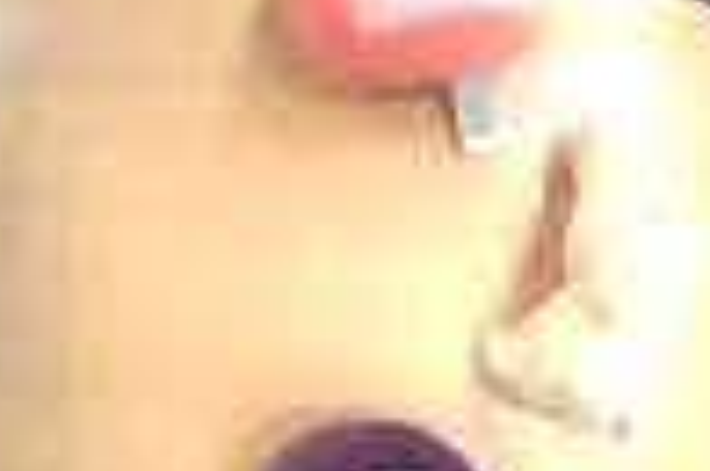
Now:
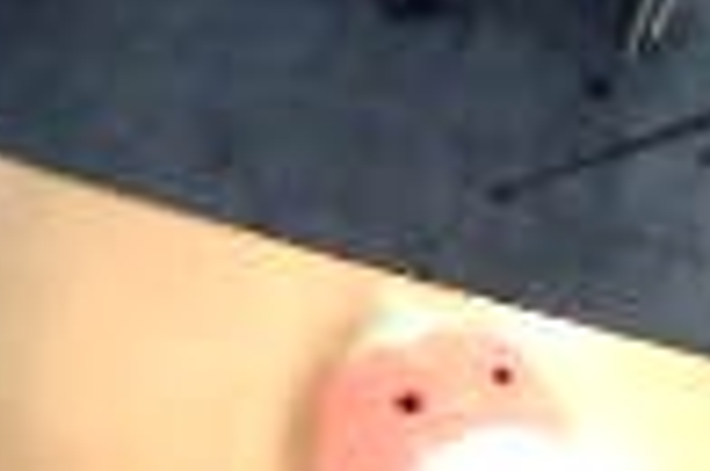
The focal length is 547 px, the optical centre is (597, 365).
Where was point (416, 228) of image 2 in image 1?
hidden
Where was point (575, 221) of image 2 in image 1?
hidden
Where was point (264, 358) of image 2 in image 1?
out of view
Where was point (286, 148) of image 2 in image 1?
out of view
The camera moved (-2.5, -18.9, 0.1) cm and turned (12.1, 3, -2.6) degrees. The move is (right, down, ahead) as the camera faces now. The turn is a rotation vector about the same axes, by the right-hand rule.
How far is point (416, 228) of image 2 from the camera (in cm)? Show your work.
Match in image 1: hidden, so can't triangulate
Depth by eye ≈ 103.9 cm
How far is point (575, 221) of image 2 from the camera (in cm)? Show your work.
Match in image 1: hidden, so can't triangulate
Depth by eye ≈ 122.0 cm
